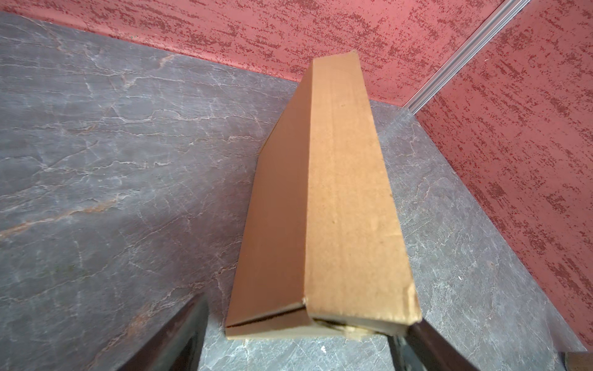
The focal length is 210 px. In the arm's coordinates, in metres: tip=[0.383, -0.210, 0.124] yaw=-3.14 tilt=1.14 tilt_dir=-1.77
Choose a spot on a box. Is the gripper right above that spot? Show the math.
Box: pixel (324, 280)
Where the gripper would land: (292, 305)
Gap right in the image ≈ 0.004 m
Gap up in the image ≈ 0.006 m
Image right, in the arm's axes = (cos(yaw), sin(yaw)) = (cos(-3.14), sin(-3.14)) = (-1.000, -0.002)
Image up, in the arm's axes = (-sin(yaw), cos(yaw)) = (0.002, -1.000)
Move = gap right * image right + gap up * image up = 0.004 * (-1.000, -0.002) + 0.006 * (0.002, -1.000) = (-0.004, -0.006) m
Goal = tip + move = (0.383, -0.210) + (-0.004, -0.006) = (0.379, -0.216) m
Length of the move = sqrt((-0.004)^2 + (-0.006)^2) = 0.007 m
Lined up (within 0.02 m)? 0.007 < 0.02, so yes
